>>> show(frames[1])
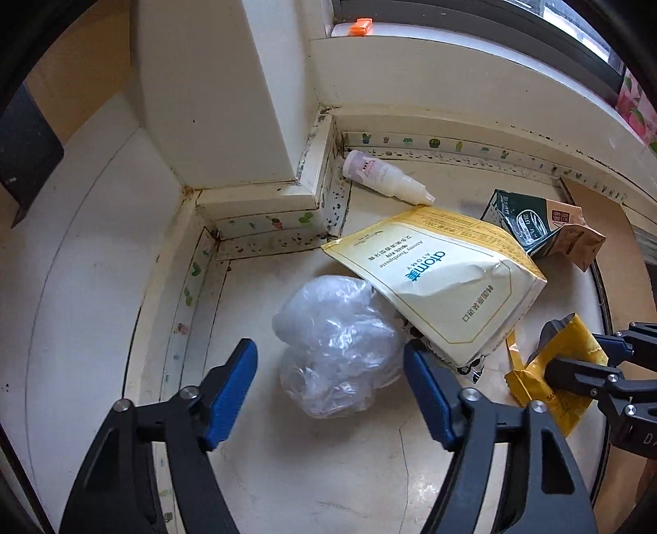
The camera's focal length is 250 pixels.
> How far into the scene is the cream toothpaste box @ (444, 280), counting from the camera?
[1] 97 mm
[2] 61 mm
[1]
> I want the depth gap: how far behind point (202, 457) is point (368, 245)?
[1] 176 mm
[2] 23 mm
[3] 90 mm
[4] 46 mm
[3]
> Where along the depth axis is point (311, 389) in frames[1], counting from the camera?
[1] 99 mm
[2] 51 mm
[1]
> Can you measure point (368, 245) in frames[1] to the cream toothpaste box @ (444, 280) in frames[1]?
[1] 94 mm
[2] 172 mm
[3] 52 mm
[3]
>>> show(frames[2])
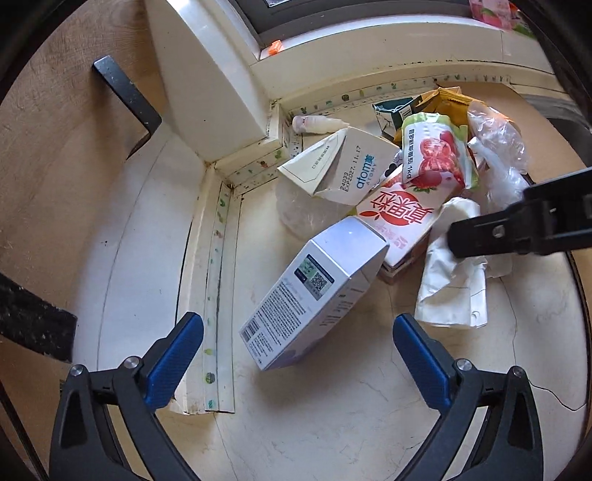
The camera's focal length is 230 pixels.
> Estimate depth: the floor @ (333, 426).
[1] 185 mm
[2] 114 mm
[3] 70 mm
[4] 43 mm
[2]
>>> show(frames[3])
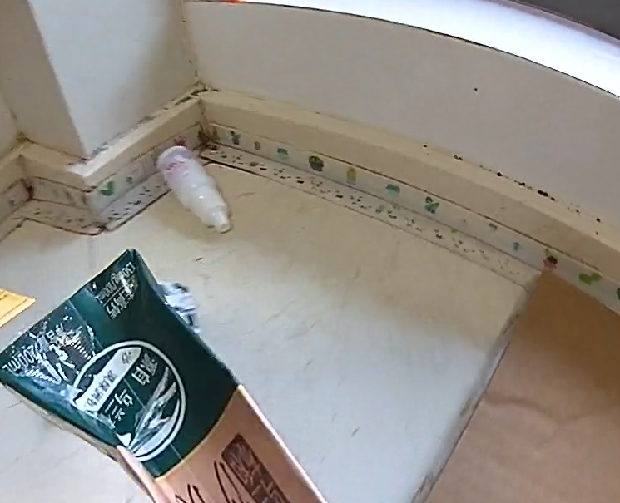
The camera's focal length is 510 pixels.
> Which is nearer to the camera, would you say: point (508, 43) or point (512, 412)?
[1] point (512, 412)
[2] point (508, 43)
[1]
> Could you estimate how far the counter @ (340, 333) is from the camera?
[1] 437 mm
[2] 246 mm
[2]
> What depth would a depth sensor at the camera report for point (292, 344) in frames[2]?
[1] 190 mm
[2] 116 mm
[2]
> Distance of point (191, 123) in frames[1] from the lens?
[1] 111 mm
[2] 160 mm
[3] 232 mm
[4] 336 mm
[1]
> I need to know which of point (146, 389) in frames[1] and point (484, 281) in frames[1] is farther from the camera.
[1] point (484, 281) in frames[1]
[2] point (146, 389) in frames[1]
[2]
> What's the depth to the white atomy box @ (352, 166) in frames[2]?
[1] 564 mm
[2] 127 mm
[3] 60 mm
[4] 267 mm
[2]
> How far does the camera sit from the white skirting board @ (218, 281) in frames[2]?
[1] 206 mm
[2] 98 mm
[1]
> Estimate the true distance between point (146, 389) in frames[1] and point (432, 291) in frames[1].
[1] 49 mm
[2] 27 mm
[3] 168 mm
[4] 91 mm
[3]
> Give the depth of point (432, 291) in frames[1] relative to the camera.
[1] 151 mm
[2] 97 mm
[2]
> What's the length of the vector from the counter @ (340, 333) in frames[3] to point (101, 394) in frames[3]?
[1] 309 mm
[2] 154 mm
[2]
